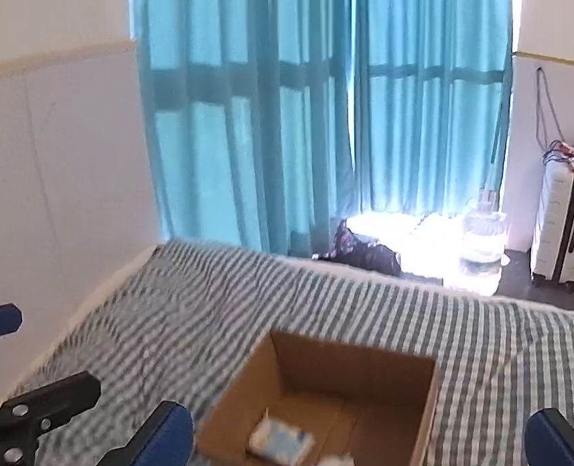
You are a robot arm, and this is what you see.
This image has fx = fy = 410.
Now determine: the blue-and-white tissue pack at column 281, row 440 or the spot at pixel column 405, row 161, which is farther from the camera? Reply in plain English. Between the blue-and-white tissue pack at column 281, row 440 and the spot at pixel column 405, row 161, the more distant from the lens is the spot at pixel column 405, row 161.
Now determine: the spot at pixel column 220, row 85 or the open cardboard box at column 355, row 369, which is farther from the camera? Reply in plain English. Between the spot at pixel column 220, row 85 and the open cardboard box at column 355, row 369, the more distant from the lens is the spot at pixel column 220, row 85.
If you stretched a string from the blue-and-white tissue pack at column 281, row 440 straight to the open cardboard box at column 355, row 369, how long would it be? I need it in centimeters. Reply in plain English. In the real scene, the blue-and-white tissue pack at column 281, row 440 and the open cardboard box at column 355, row 369 are separated by 12.8 centimeters, point to point.
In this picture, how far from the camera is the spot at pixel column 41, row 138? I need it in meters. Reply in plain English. The depth of the spot at pixel column 41, row 138 is 0.746 meters.
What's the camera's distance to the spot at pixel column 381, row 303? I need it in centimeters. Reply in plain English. Along the camera's viewing axis, the spot at pixel column 381, row 303 is 68.9 centimeters out.
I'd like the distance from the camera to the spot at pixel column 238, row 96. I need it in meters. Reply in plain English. The spot at pixel column 238, row 96 appears at a camera distance of 1.434 meters.
